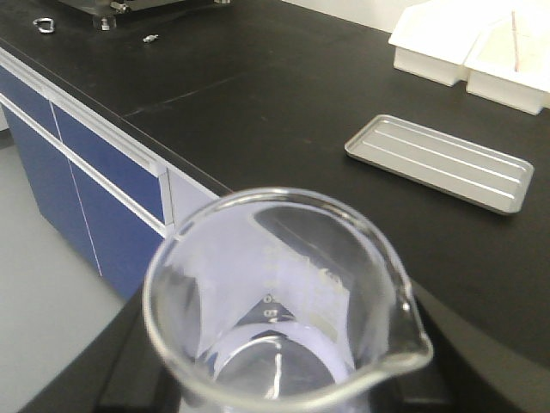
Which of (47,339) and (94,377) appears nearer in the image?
(94,377)

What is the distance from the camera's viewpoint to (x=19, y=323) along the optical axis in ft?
3.97

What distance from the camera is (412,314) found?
0.10 m

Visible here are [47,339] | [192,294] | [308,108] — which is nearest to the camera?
[192,294]

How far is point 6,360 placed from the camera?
112.6 cm

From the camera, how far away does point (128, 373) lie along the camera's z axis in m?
0.08

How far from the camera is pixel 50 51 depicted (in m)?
0.89

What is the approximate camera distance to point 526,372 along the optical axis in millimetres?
74

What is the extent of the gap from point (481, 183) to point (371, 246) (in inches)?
21.09

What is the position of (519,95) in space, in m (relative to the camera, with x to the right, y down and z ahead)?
(0.430, -0.176, 0.765)

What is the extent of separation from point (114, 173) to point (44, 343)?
61.9 cm

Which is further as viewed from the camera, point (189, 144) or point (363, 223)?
point (189, 144)

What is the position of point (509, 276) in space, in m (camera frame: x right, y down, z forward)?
(0.250, 0.088, 0.464)

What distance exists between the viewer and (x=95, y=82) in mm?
789

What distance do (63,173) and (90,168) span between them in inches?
7.46

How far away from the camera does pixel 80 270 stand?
135.3 cm

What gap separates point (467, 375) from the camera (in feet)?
0.25

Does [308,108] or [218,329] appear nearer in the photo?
[218,329]

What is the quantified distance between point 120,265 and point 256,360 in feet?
3.38

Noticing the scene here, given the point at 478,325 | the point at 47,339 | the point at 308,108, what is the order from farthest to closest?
the point at 47,339 → the point at 308,108 → the point at 478,325

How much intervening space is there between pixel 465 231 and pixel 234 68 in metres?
0.56

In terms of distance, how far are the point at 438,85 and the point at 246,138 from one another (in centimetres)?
43.7

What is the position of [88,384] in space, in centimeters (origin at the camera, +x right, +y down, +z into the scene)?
(-3.2, 3.2, 7.3)
